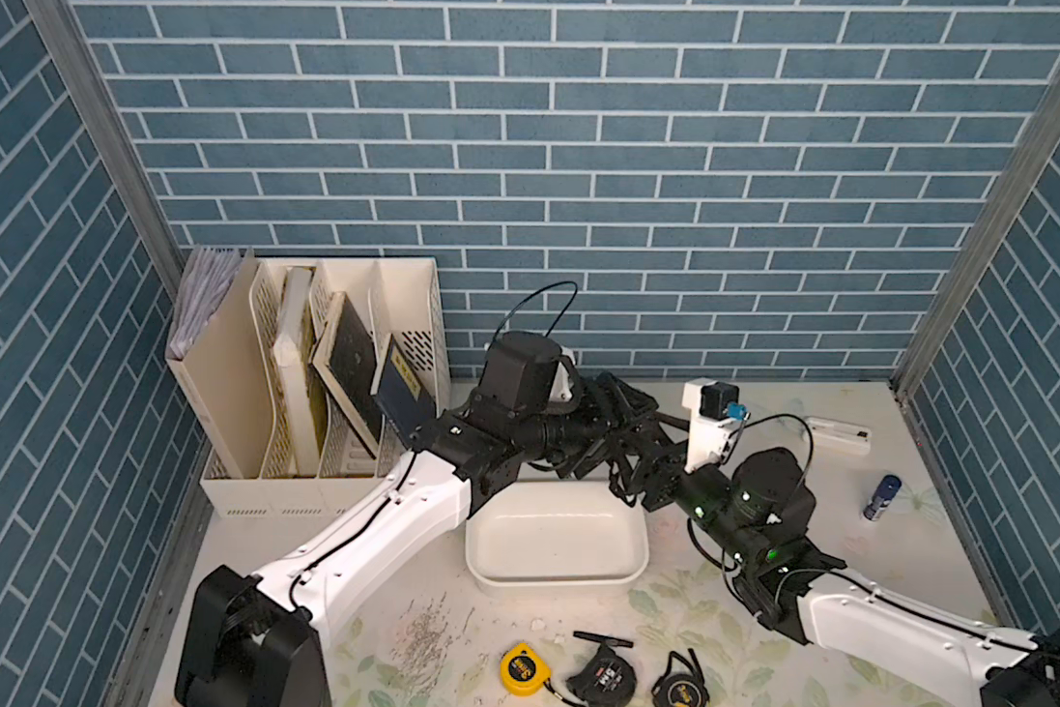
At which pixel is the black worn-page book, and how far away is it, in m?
(343, 362), 1.004 m
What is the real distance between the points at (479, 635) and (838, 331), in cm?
77.2
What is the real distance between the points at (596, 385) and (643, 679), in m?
0.397
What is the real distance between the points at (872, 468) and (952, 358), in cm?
23.1
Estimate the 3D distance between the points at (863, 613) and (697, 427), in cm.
22.6
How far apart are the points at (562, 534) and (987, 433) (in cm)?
65.1
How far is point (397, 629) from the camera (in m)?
0.944
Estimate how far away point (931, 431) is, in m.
1.217
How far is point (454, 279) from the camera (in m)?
1.107
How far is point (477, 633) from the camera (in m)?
0.942
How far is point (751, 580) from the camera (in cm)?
66.4
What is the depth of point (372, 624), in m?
0.950
